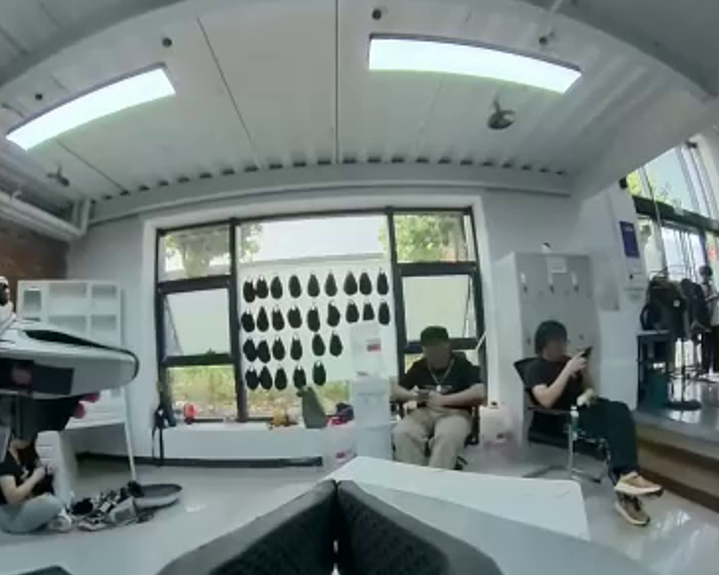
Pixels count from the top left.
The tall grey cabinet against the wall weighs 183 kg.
Pick the nearer of the point at [301, 425] and the table located at [473, 498].
the table located at [473, 498]
Report the depth value at the point at [559, 188].
approximately 10.0ft
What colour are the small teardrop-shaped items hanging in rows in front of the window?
Black
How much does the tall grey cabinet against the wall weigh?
The tall grey cabinet weighs 183 kg.
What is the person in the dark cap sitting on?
A chair
What is the distance between the camera and the point at [182, 342]?
approximately 9.5ft
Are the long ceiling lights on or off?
On
